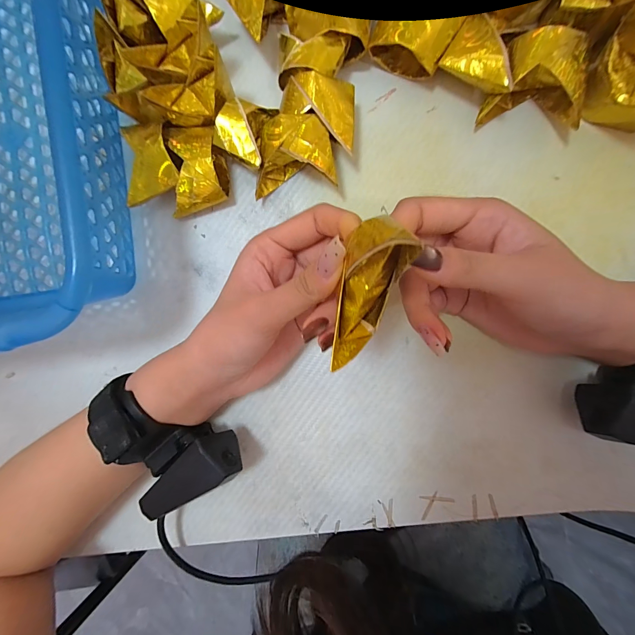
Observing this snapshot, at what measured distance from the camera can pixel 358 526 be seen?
0.223 metres

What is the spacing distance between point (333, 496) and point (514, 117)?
293 mm

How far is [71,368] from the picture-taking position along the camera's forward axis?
25.2 cm

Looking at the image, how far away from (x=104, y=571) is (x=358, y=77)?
86.7cm

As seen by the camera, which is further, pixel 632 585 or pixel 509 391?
pixel 632 585

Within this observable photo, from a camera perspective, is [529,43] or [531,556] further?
[531,556]

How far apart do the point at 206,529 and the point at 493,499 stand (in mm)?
210

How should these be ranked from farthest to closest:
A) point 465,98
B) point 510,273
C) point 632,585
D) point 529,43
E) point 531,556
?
point 632,585 → point 531,556 → point 465,98 → point 529,43 → point 510,273

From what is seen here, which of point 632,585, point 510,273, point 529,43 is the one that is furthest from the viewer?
point 632,585

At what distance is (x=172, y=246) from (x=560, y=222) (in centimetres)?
27.5

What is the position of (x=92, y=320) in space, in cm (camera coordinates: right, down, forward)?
(-18.0, 0.2, 24.7)

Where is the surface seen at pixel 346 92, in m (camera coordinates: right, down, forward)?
(0.019, -0.146, 0.200)

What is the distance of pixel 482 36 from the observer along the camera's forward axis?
0.187m

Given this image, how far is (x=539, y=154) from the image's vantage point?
208mm

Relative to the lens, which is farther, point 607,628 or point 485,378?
point 607,628

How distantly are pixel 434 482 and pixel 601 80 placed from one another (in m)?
0.273

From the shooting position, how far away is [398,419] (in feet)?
0.723

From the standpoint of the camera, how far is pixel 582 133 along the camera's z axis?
0.203m

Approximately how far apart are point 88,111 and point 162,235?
8.3cm

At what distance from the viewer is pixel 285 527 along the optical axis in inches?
9.05

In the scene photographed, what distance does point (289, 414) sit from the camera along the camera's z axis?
0.755 ft

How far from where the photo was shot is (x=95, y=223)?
0.185 metres

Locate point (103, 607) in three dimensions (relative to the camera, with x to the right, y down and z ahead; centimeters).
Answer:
(-69.1, 93.6, 99.7)
